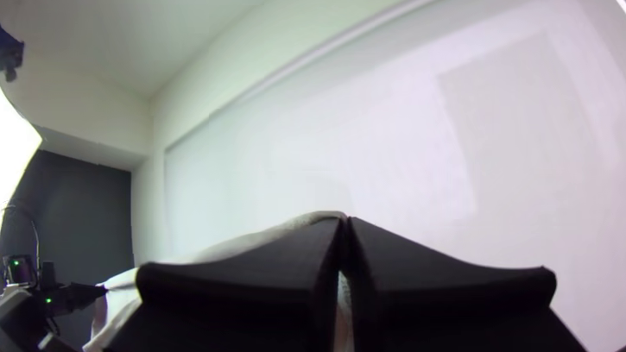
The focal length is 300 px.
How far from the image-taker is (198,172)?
1.134 metres

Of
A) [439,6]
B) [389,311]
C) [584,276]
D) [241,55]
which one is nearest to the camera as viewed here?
[389,311]

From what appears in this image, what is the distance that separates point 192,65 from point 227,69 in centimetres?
35.5

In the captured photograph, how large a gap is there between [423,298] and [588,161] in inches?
25.71

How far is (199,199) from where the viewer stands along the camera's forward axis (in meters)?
1.109

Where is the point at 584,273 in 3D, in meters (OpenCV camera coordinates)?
(0.535, 0.220, 0.385)

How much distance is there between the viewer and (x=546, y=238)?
45.0 centimetres

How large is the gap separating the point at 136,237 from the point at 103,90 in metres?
0.881

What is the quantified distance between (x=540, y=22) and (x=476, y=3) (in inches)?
6.79

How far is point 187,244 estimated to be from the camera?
44.78 inches

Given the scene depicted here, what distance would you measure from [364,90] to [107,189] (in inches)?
67.66

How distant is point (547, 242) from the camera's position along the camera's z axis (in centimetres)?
44.7

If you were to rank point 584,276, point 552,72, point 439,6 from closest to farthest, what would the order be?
point 584,276 < point 552,72 < point 439,6

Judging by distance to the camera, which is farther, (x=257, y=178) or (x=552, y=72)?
(x=257, y=178)

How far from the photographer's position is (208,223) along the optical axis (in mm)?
1061

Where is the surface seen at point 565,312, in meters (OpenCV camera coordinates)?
(0.500, 0.306, 0.395)

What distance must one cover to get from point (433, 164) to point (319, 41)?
488 millimetres

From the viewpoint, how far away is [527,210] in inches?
18.97

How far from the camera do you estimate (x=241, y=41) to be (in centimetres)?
105.7

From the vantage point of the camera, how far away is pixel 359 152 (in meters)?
0.718

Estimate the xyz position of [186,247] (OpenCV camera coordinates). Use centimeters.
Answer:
(-53.7, 30.7, 114.9)

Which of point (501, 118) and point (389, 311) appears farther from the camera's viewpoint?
point (501, 118)
